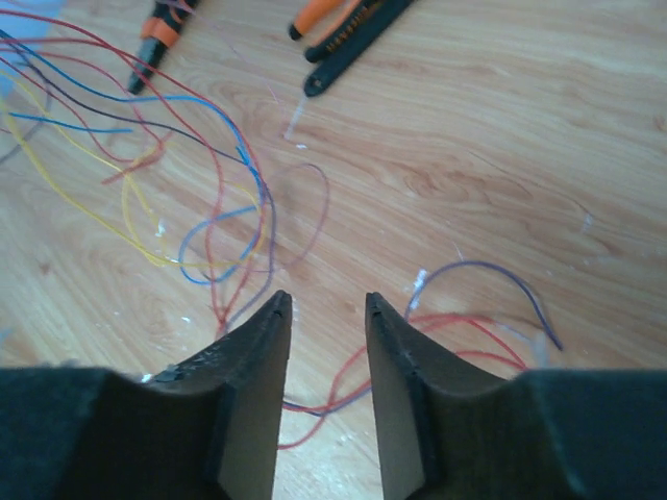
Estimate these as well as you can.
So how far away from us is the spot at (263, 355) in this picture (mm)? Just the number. 92
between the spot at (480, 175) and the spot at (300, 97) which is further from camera spot at (300, 97)
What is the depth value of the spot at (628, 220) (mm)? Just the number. 221
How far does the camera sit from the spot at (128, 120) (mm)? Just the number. 462
